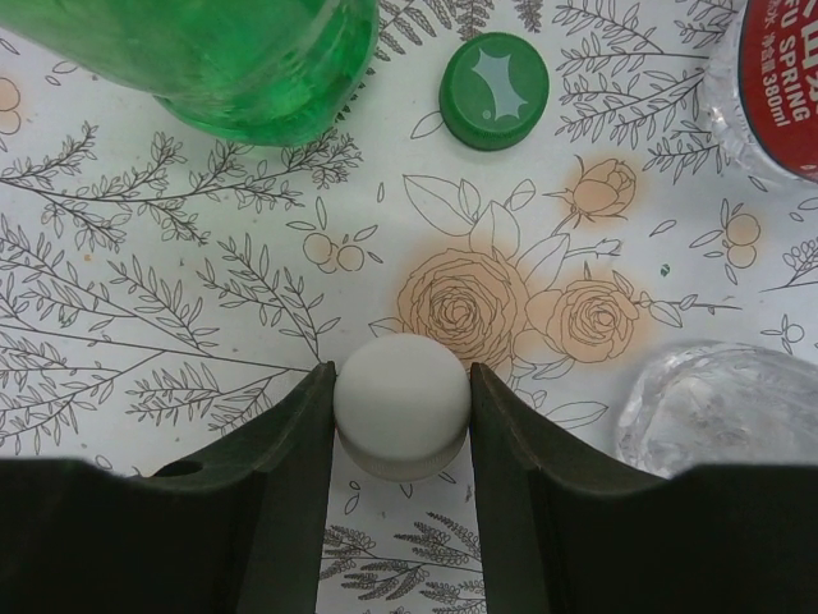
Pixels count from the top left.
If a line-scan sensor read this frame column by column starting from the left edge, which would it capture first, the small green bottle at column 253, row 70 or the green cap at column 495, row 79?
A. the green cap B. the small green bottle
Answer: B. the small green bottle
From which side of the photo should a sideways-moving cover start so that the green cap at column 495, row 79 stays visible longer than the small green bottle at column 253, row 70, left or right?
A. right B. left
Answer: B. left
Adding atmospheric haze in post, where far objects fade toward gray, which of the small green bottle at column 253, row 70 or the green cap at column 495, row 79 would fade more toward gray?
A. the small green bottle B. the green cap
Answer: B. the green cap
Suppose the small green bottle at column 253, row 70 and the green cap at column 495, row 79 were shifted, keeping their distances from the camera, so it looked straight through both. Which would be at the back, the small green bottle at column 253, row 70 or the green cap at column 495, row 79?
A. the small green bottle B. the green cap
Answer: B. the green cap
